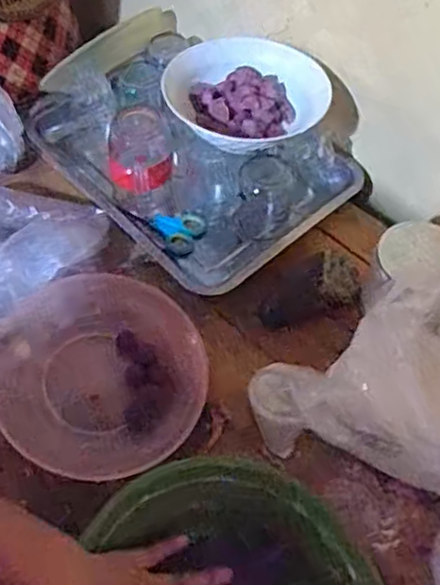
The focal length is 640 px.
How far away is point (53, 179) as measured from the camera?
846 mm

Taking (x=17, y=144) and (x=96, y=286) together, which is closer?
(x=96, y=286)

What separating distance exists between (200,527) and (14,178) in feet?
1.687

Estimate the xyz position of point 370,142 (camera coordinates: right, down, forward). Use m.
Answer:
(0.190, -0.191, 0.812)

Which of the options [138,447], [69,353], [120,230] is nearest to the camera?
[138,447]

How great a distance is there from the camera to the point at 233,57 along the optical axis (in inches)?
30.12

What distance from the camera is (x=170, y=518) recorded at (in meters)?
0.570

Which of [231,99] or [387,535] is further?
[231,99]

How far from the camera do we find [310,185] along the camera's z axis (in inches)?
32.27

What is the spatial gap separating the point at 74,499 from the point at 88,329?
170 millimetres

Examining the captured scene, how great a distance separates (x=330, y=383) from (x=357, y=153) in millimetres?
366

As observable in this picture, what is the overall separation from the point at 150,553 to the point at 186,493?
0.054m

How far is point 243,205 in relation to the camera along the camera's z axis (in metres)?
0.772

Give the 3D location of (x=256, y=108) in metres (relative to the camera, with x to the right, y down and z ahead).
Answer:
(0.042, -0.214, 0.729)

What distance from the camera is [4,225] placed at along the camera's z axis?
0.763m

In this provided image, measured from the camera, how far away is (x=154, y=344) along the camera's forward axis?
0.690 m

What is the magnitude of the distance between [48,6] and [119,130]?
28.8 cm

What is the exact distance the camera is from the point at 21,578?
0.433 m

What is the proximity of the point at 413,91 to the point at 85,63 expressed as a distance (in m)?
0.489

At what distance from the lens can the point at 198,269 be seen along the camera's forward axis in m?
0.779

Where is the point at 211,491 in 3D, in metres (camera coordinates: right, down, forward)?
(-0.008, 0.168, 0.572)

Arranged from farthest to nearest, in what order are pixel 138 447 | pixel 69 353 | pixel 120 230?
pixel 120 230 → pixel 69 353 → pixel 138 447

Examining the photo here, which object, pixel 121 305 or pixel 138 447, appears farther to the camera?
pixel 121 305
